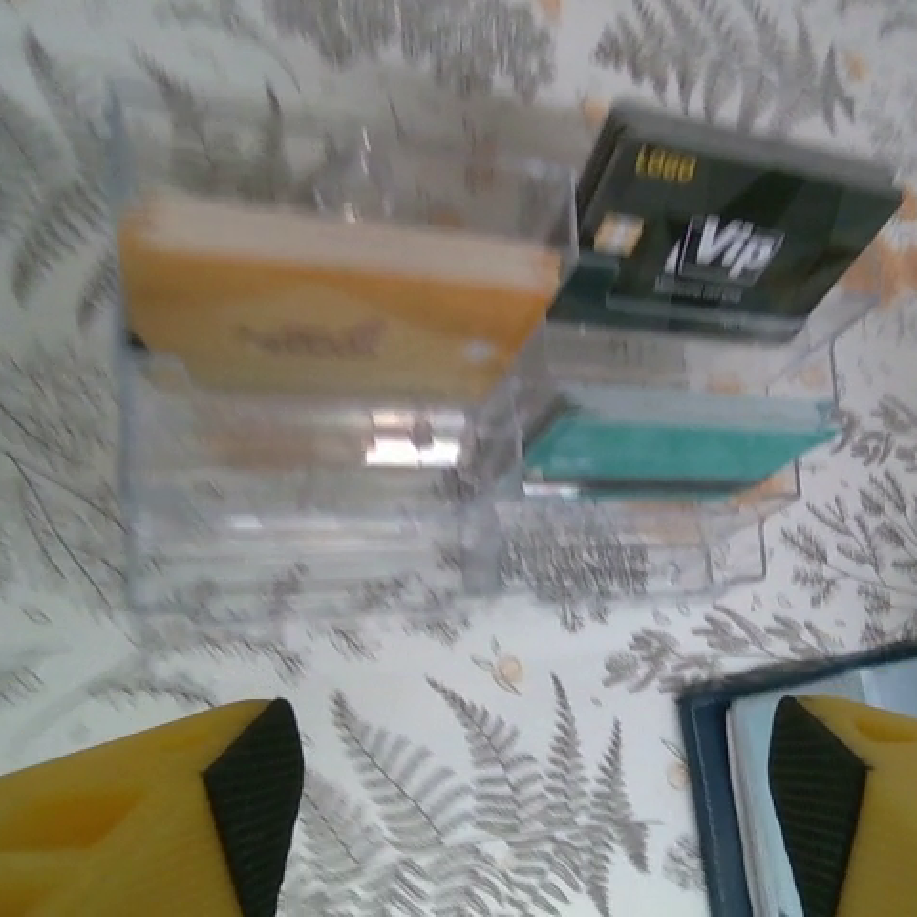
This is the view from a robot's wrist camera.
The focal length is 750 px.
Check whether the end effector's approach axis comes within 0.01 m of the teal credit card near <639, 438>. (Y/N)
N.
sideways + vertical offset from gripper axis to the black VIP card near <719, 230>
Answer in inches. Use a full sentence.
The sideways and vertical offset from the gripper's axis to the black VIP card near <719, 230> is 1.9 in right and 1.7 in up.
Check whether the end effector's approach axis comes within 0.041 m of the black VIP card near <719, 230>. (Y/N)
N.
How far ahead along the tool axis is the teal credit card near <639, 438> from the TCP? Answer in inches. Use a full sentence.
In the gripper's forward direction, the gap from the tips to the teal credit card near <639, 438> measures 4.4 in.
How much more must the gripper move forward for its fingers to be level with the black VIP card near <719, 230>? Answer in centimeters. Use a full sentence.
To be level with the black VIP card near <719, 230>, the gripper must still advance 12.3 cm.
